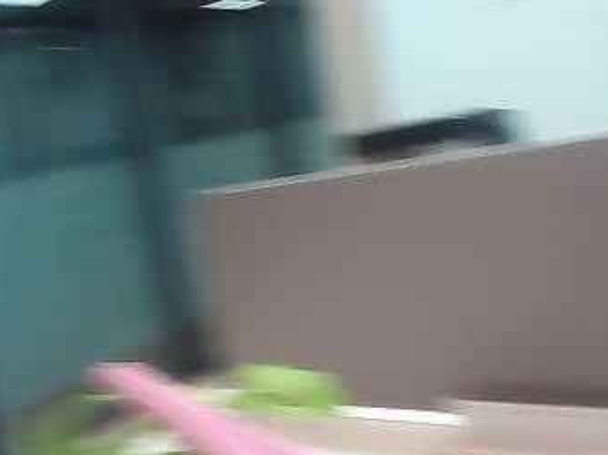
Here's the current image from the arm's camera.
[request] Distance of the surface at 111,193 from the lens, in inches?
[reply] 155.4 in
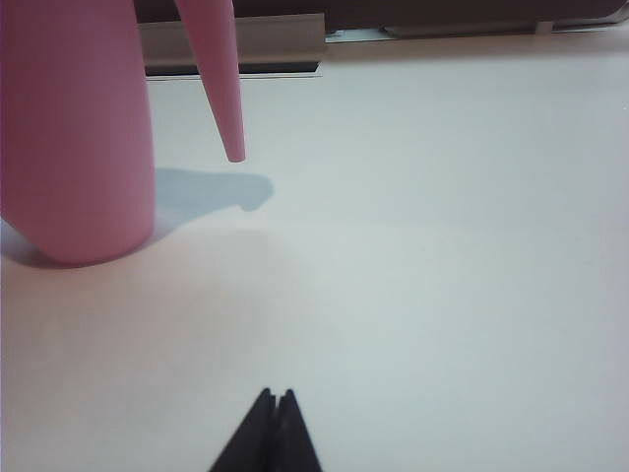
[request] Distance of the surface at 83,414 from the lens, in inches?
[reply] 9.2 in
